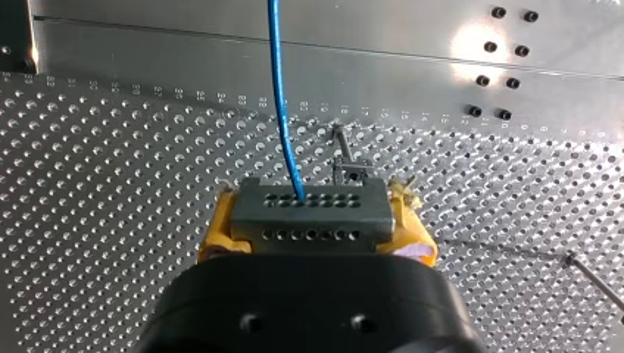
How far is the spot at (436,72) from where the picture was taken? It's 42 centimetres away.
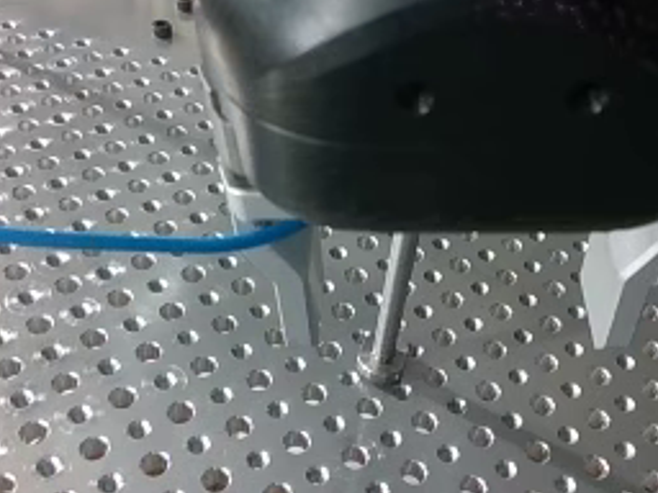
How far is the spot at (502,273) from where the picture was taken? It's 32 centimetres away.
